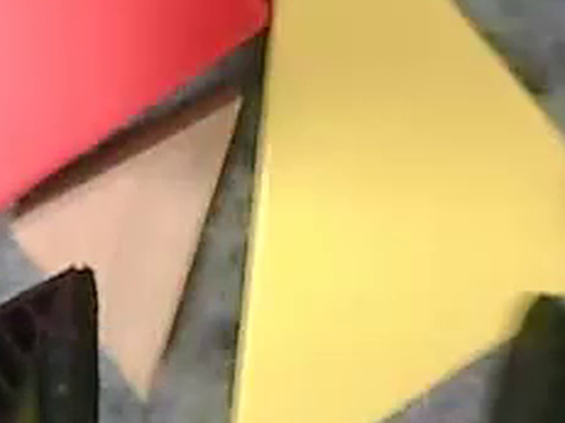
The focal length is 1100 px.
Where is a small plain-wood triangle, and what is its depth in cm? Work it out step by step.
Location: (135, 221)
Edges: (45, 197), (199, 246)
Size in the image = √((199 − 45)² + (246 − 197)²) = 162 px
Real size ≈ 2.2 cm
Depth = focal length × real size ÷ size in the image = 1100 × 2.2 ÷ 162 = 14.9 cm
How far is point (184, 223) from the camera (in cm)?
14.6
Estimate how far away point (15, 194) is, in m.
0.14
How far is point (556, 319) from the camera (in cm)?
11.8
